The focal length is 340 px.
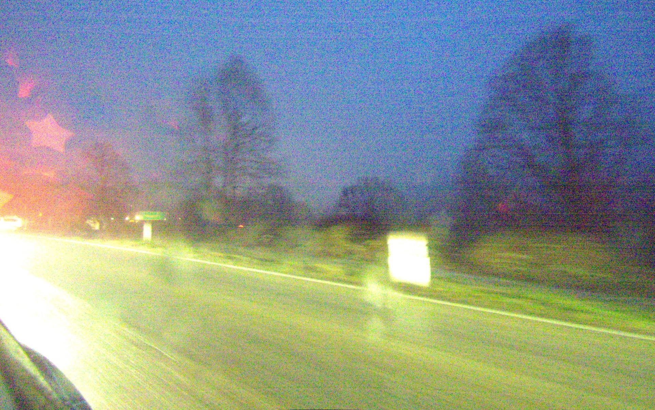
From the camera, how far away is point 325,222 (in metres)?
16.3

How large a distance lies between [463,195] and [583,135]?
38.0 ft

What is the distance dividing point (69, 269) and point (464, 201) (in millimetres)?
34205

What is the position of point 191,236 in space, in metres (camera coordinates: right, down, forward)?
(-12.64, 3.04, 32.81)

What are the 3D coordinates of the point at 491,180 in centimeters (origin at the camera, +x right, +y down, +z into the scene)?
(1820, -248, 3677)

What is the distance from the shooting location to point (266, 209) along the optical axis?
2499 centimetres

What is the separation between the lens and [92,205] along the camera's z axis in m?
68.2

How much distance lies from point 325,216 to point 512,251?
361 inches

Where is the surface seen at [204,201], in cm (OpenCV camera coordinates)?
(-981, -23, 2830)

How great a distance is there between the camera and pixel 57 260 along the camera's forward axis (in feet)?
34.3

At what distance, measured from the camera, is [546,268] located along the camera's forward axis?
8.51 meters

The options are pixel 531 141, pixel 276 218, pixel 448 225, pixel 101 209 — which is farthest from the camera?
pixel 101 209

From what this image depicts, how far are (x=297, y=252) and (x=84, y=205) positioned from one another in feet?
211

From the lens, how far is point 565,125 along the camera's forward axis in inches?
1183

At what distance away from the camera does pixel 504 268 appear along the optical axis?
9234mm

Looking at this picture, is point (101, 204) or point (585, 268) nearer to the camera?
point (585, 268)

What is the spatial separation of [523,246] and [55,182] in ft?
239

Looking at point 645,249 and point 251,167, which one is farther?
point 251,167

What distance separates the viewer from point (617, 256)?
26.9ft

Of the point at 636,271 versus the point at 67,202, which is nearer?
the point at 636,271

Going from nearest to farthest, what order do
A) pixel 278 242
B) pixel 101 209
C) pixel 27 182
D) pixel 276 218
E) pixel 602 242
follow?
pixel 602 242
pixel 278 242
pixel 276 218
pixel 27 182
pixel 101 209

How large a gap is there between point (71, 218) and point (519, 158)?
7059cm

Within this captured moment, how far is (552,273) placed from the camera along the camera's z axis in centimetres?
819
